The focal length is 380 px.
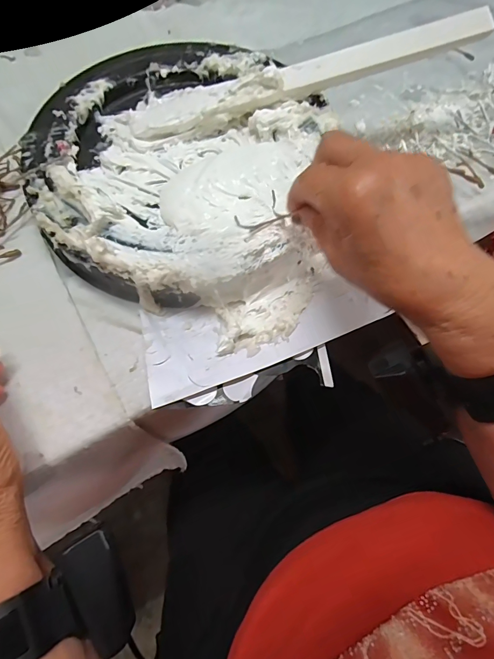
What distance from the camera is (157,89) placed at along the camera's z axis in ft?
1.273

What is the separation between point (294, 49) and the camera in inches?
18.70

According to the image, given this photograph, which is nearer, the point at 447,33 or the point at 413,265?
the point at 413,265

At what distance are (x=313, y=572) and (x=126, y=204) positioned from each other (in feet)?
1.043

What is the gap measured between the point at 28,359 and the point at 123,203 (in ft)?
0.495

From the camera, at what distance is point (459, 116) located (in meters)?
0.420

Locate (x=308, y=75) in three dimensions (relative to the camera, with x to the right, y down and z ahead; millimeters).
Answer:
(54, -225, 339)

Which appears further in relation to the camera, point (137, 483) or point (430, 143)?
point (137, 483)

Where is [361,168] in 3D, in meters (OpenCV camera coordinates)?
(0.061, -0.086, 0.204)

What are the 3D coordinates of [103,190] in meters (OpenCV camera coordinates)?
(-0.125, -0.121, 0.332)

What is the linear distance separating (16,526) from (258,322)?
212mm

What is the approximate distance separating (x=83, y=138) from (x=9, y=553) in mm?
339

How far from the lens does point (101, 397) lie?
0.958ft

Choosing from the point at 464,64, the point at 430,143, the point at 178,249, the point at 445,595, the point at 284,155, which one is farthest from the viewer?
the point at 464,64

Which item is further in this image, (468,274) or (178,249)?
(178,249)

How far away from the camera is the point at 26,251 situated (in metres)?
0.336

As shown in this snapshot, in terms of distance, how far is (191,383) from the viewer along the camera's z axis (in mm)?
281

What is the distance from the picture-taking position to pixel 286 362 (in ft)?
0.989

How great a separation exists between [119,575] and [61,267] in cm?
24.2

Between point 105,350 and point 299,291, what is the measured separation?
0.547 ft

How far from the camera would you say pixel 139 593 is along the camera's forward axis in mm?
842

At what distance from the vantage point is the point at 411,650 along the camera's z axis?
180 mm

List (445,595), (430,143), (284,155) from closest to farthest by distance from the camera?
(445,595) → (284,155) → (430,143)
